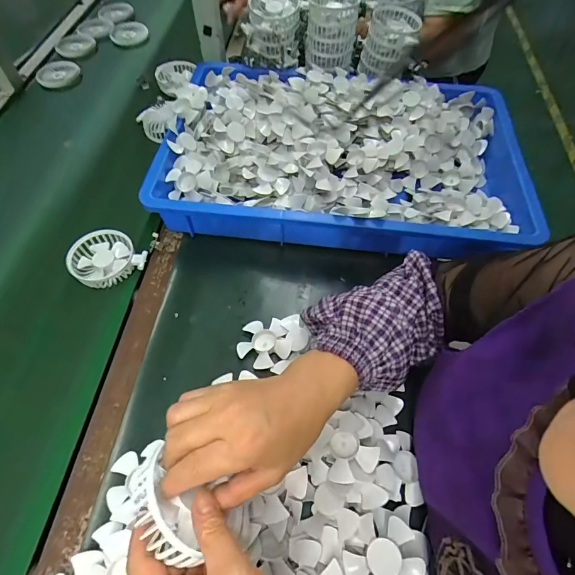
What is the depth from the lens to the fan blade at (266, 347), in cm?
48.0
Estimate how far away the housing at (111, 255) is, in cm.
54.4
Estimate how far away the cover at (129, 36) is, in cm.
93.4
